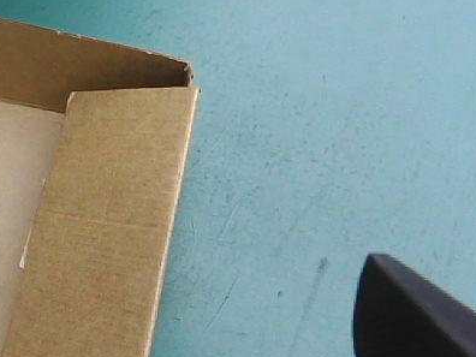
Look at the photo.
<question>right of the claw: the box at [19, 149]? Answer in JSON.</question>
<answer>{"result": false}</answer>
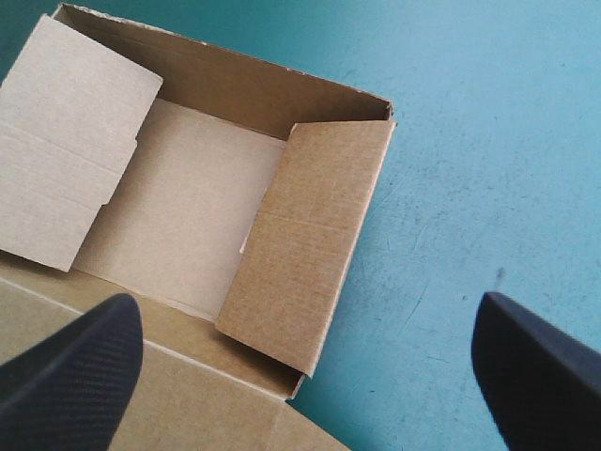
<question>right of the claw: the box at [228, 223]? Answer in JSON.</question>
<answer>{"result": false}</answer>
